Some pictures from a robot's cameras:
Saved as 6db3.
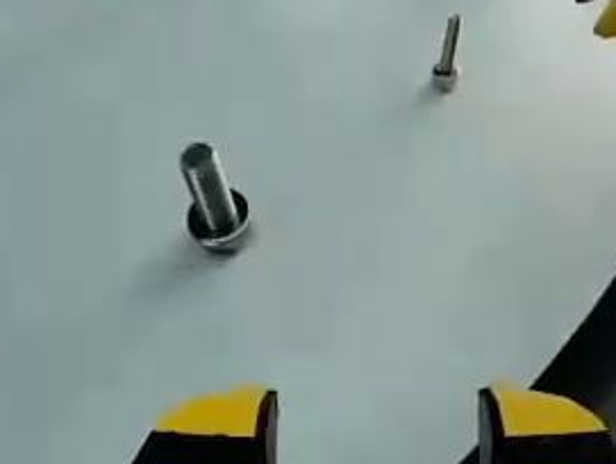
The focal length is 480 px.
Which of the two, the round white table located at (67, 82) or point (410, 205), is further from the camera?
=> The round white table located at (67, 82)
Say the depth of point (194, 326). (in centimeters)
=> Roughly 25.2 cm
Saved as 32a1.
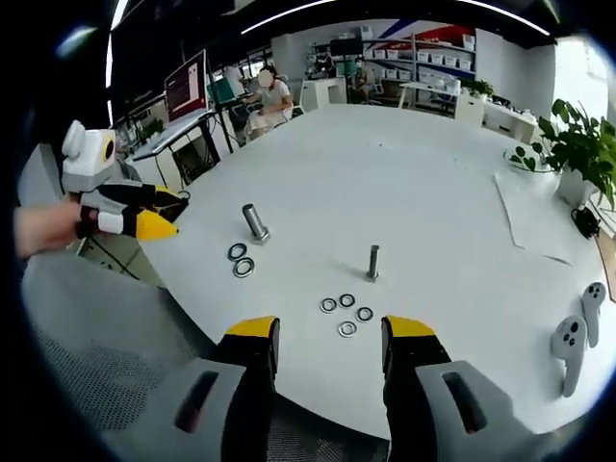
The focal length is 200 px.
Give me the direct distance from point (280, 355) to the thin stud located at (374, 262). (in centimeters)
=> Roughly 15.1 cm
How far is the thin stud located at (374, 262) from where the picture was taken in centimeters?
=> Roughly 22.3 cm
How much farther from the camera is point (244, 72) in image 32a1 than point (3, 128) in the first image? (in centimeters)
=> 317.8 cm
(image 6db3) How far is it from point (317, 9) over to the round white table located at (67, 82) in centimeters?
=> Roughly 23.6 cm
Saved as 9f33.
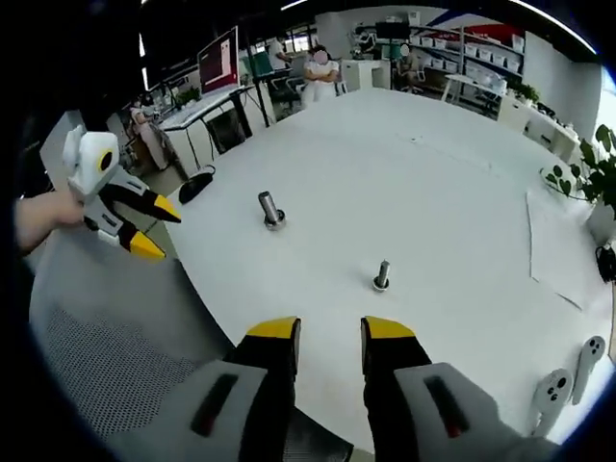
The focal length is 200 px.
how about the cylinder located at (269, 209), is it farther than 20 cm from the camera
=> Yes
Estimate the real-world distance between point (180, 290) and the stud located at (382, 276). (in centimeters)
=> Roughly 33.5 cm
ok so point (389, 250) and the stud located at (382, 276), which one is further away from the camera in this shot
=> Point (389, 250)
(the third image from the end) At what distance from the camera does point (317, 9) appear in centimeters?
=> Roughly 40.2 cm
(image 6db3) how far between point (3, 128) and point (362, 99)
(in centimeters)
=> Roughly 30.5 cm
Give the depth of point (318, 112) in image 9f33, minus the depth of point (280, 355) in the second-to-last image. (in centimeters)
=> 51.2 cm
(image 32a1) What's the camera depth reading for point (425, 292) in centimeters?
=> Roughly 22.3 cm
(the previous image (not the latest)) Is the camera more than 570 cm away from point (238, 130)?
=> No
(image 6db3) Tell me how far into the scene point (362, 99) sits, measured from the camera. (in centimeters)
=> Roughly 33.4 cm
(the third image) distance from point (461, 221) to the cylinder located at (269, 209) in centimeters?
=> Roughly 31.4 cm
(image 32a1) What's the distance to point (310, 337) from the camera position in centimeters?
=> Roughly 20.6 cm
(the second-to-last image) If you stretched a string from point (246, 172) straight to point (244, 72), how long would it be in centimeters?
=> Roughly 501.5 cm
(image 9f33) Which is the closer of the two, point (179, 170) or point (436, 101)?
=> Point (436, 101)
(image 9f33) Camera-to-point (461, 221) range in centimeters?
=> Roughly 28.5 cm
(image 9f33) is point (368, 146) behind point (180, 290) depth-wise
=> Yes
